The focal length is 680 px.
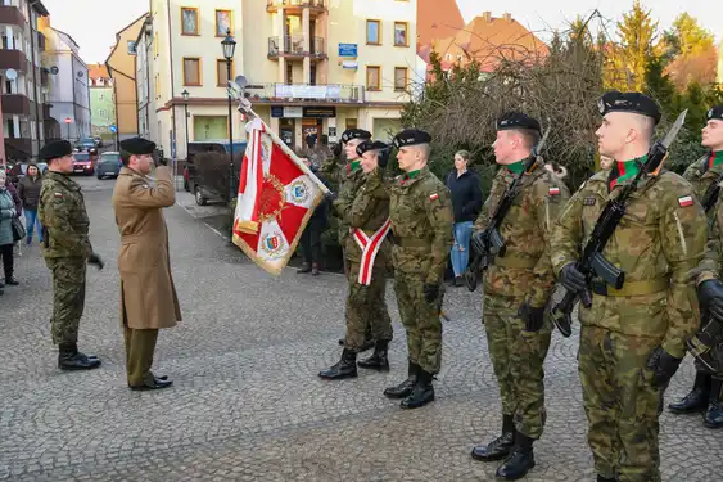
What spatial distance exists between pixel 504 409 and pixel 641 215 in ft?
5.80

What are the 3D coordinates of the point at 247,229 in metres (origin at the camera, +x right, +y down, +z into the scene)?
(-1.10, -0.11, 6.56)

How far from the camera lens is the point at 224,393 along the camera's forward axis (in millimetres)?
5658

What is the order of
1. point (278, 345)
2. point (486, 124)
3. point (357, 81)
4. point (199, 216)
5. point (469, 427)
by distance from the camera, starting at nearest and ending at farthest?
1. point (469, 427)
2. point (278, 345)
3. point (486, 124)
4. point (199, 216)
5. point (357, 81)

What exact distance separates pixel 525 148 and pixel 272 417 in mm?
2719

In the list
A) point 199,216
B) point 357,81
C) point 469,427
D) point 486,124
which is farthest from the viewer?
point 357,81

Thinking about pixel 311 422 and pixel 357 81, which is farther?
pixel 357 81

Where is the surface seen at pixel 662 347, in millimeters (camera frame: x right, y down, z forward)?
(1356, 481, 3009)

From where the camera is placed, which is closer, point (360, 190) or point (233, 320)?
point (360, 190)

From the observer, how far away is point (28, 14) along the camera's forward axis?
170ft

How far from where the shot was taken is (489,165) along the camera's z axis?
38.8 feet

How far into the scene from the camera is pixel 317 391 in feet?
18.6

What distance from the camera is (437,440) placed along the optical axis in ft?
15.2

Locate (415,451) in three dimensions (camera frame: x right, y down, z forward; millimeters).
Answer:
(357, 1393, 4449)

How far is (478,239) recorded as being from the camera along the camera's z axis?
4279mm

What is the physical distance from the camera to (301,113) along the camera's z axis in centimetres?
4359

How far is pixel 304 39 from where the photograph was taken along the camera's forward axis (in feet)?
140

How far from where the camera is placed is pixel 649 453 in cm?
321

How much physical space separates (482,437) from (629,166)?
2.27 meters

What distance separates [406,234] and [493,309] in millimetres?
1187

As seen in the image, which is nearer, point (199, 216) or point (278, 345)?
point (278, 345)

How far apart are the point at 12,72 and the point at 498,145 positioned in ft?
139

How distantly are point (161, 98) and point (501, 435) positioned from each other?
44.9m
